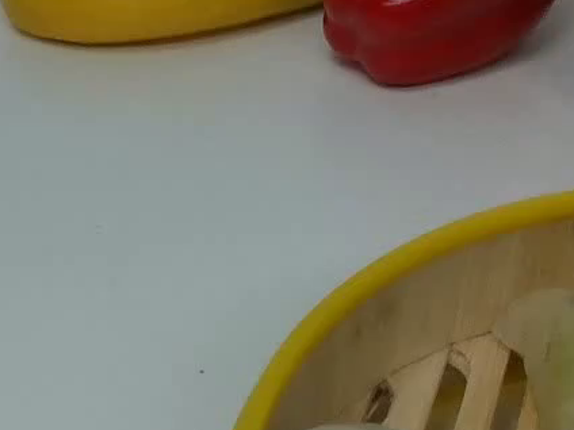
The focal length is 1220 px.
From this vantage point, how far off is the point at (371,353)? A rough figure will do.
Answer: 33 centimetres.
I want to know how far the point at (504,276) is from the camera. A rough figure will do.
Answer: 35 centimetres.
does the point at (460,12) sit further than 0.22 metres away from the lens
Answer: Yes.
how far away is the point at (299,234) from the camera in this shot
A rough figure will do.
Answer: 40 centimetres.
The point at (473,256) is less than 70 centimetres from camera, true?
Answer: Yes.
